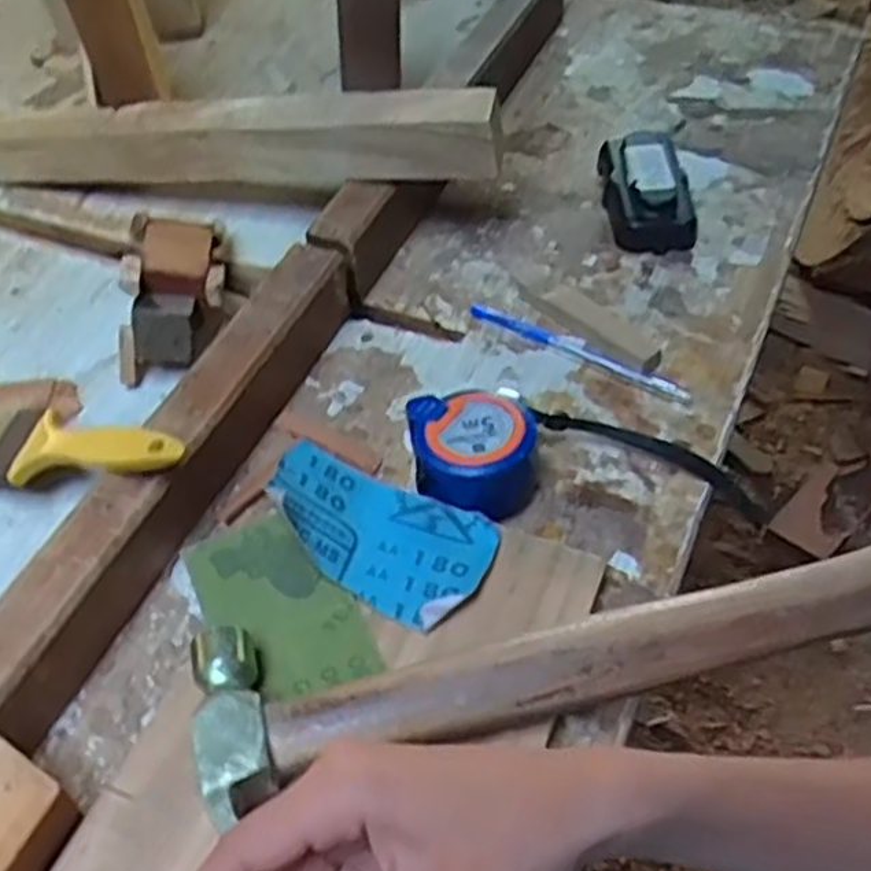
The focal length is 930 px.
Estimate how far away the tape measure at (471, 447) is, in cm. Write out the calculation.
Edge pixels: (408, 436), (538, 436)
Actual span parallel to the image plane ≈ 6.5 cm
Span in the image = 538 - 408 = 130 px
Depth = focal length · actual span / span in the image = 930 · 6.5 / 130 = 46.5 cm
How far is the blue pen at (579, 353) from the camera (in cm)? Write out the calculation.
Edge pixels: (471, 305), (691, 398)
Actual span parallel to the image plane ≈ 13.7 cm
Span in the image = √((691 - 471)² + (398 - 305)²) = 239 px
Depth = focal length · actual span / span in the image = 930 · 13.7 / 239 = 53.3 cm
